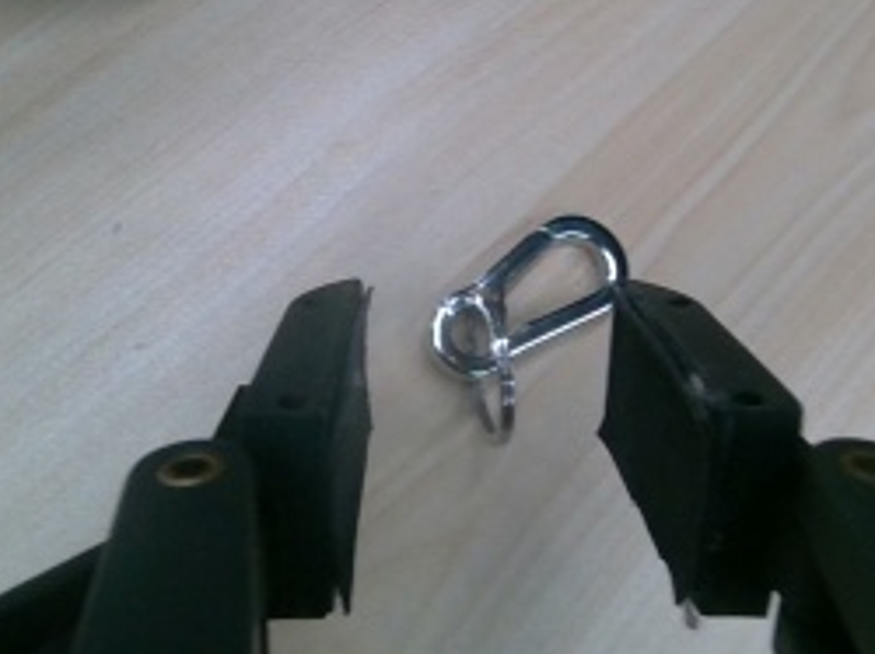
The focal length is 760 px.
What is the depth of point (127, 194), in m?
0.153
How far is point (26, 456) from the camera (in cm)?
13.9
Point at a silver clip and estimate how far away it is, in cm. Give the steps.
Location: (474, 347)
Endpoints: (468, 378), (591, 221)
Span in the image = √((591 - 468)² + (378 - 221)²) = 199 px
Real span ≈ 4.4 cm
Depth = focal length × real span / span in the image = 760 × 4.4 / 199 = 16.8 cm
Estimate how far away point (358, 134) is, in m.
0.165
